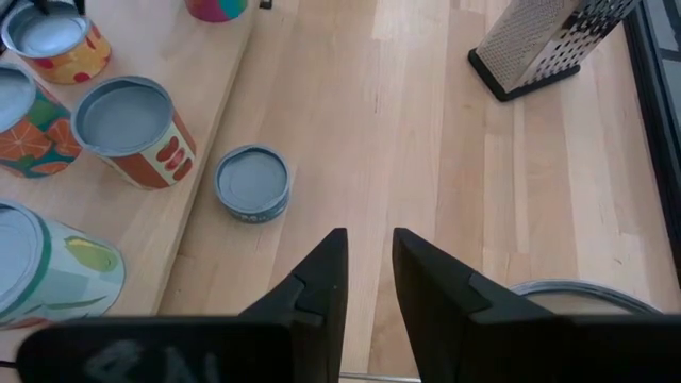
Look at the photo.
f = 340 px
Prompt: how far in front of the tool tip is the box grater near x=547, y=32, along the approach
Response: I'd say 25.3 centimetres.

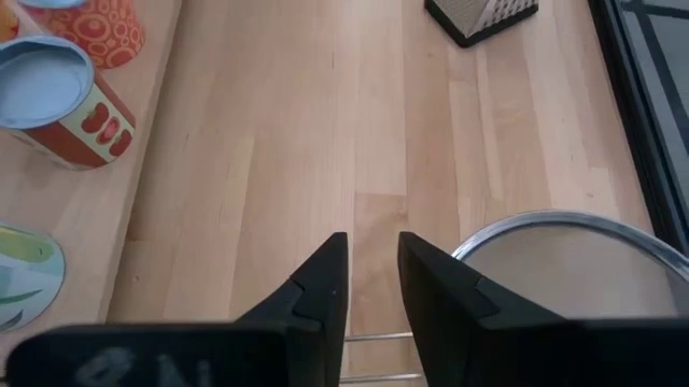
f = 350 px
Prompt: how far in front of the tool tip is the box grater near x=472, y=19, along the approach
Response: I'd say 30.2 centimetres.

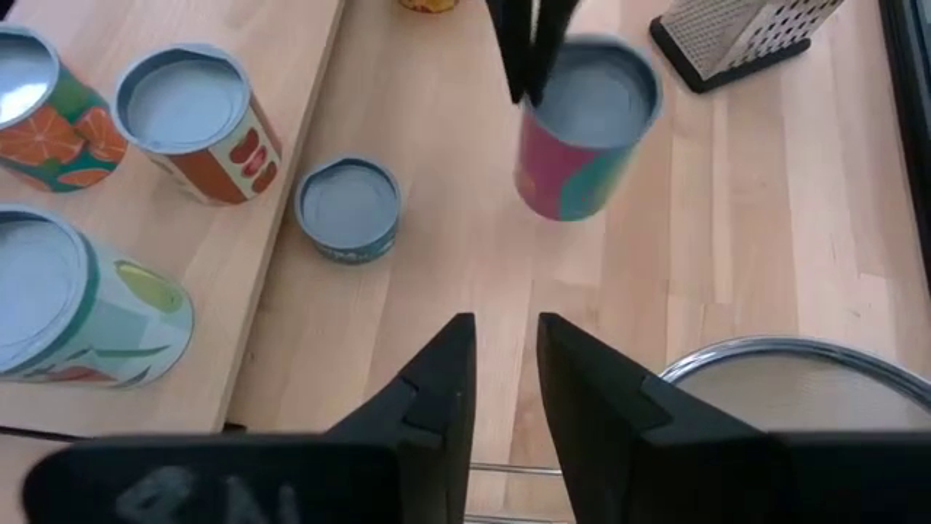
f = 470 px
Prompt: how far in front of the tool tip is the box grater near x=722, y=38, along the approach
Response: I'd say 29.1 centimetres.

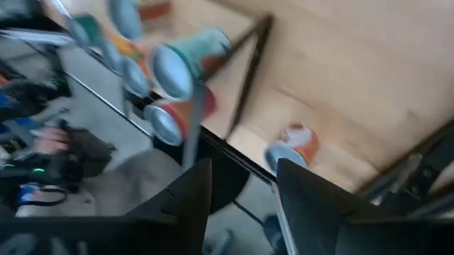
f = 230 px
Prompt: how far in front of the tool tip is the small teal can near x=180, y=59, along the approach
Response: I'd say 16.1 centimetres.

